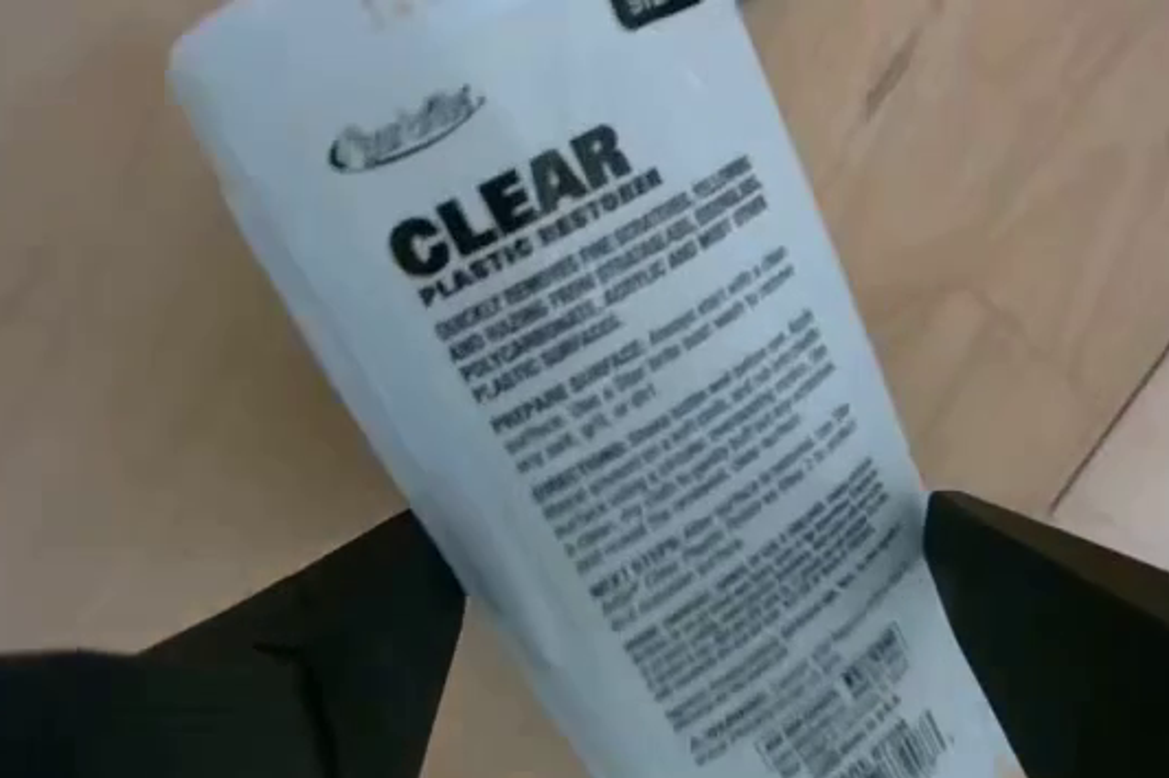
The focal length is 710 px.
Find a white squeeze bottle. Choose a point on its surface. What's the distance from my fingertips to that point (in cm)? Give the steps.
Where the fingertips would meet: at (709, 521), depth: about 10.9 cm
White squeeze bottle: at (619, 417), depth: about 8.1 cm
Forward = object depth - fingertip depth = 8.1 - 10.9 = -2.8 cm
Right of the fingertips: about -1.3 cm
Down from the fingertips: about -1.7 cm
Straight-line distance = sqrt(forward^2 + right^2 + down^2) = sqrt((-2.8)^2 + (-1.3)^2 + (-1.7)^2) = 3.5 cm
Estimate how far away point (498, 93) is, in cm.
7.0
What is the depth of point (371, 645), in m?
0.073
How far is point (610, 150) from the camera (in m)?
0.075
